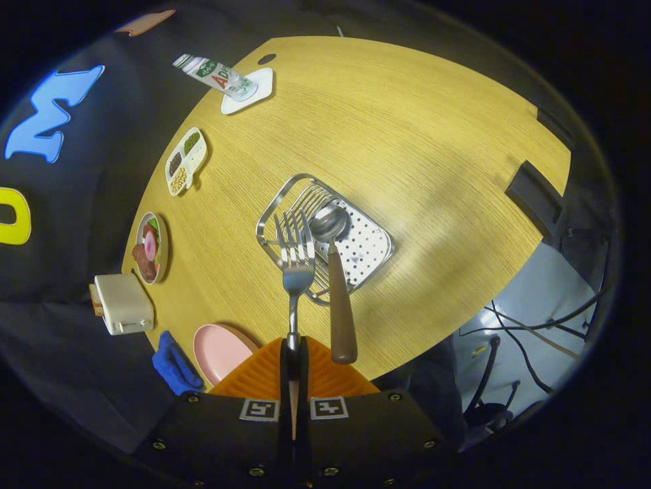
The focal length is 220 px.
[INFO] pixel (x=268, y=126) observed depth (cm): 33.5
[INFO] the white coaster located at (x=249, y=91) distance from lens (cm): 36.3
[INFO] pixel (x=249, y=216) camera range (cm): 32.5
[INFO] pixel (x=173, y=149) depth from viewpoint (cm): 49.8
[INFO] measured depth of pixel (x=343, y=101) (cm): 27.7
